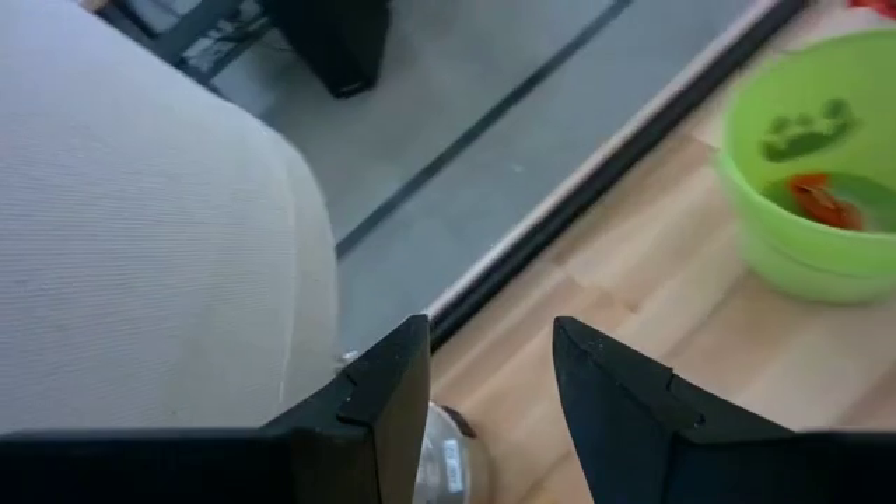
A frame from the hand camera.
Q: For lining up with the narrow orange-edged packet seen at column 829, row 210, which lateral direction is correct for the gripper?
A: Right
Q: Which vertical direction in image space decreases the gripper's distance from the green cup seen at column 809, row 118?
A: Up
Q: From the green cup seen at column 809, row 118, is the narrow orange-edged packet seen at column 829, row 210 down or up in the frame?
A: Down
Q: Horizontally speaking, does the green cup seen at column 809, row 118 need to move left or right to be in the middle of the image?
A: Left
